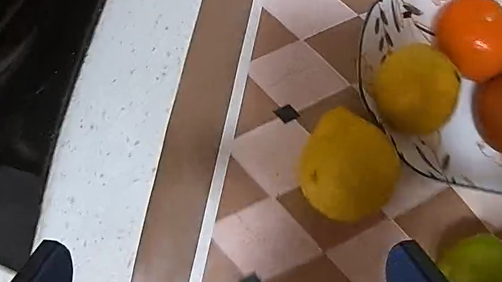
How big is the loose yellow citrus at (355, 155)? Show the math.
Physical size ≈ 6.0 cm
Edge pixels: (321, 214), (374, 124)
Apparent size = √((374 - 321)² + (214 - 124)²) = 104 px
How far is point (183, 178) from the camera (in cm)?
27.6
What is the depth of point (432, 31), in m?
0.269
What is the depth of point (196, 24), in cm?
30.7
